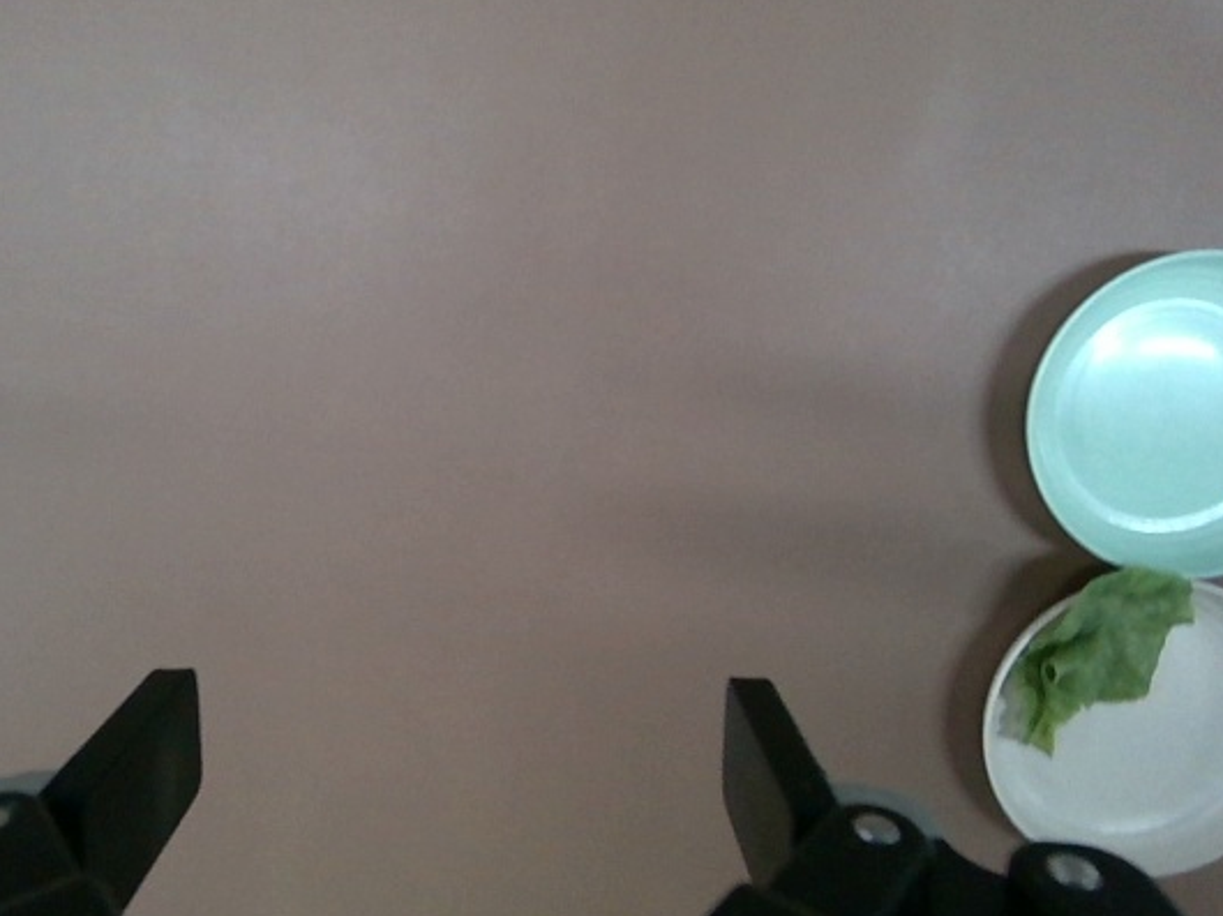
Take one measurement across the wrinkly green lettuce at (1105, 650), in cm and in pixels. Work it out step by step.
Real size ≈ 14.0 cm
Edge pixels: (1013, 736), (1183, 579)
Apparent size = √((1183 - 1013)² + (736 - 579)²) = 231 px
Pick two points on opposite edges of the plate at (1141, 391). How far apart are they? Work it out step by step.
Real size ≈ 18.0 cm
Edge pixels: (1138, 268), (1138, 564)
Apparent size = 564 - 268 = 296 px
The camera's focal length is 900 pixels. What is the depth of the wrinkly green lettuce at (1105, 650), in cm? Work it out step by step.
Depth = focal length × real size / apparent size = 900 × 14.0 / 231 = 54.5 cm
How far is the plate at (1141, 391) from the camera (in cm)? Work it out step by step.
Depth = focal length × real size / apparent size = 900 × 18.0 / 296 = 54.7 cm
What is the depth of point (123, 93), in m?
0.544
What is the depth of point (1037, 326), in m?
0.546
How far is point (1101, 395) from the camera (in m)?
0.543
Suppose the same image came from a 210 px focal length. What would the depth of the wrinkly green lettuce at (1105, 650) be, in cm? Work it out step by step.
Depth = focal length × real size / apparent size = 210 × 14.0 / 231 = 12.7 cm
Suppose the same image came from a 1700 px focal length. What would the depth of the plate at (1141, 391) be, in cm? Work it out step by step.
Depth = focal length × real size / apparent size = 1700 × 18.0 / 296 = 103.4 cm
